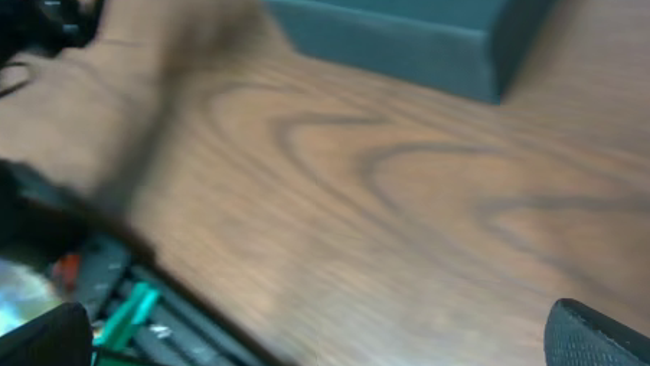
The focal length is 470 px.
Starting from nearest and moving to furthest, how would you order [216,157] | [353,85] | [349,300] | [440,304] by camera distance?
[440,304] → [349,300] → [353,85] → [216,157]

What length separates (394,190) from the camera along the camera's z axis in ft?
1.173

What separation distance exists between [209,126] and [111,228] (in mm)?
143

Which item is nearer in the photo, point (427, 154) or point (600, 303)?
point (600, 303)

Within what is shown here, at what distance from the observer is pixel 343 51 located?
397mm

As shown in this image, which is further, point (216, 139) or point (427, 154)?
point (216, 139)

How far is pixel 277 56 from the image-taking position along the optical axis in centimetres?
46.9

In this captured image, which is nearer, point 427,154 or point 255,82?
point 427,154

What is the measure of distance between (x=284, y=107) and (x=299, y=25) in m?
0.078

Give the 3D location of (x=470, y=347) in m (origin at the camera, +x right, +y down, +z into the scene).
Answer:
(0.090, 0.102, 0.294)

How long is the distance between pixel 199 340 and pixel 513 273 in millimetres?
228

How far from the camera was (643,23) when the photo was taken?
0.330 metres

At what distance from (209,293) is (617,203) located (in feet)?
0.993

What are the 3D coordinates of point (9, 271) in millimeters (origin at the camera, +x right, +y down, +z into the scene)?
(-273, 77, 396)

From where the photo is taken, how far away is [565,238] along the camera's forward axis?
0.975 feet

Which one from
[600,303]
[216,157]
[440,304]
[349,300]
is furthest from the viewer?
[216,157]

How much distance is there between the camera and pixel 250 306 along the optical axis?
368mm

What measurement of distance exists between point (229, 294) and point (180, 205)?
4.31 inches

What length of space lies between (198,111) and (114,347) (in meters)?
0.239

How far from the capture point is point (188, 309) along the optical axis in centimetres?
37.0

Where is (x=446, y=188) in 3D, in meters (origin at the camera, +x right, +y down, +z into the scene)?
(0.087, 0.003, 0.342)

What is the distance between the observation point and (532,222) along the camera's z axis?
1.014ft

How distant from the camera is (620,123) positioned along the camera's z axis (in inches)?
12.23
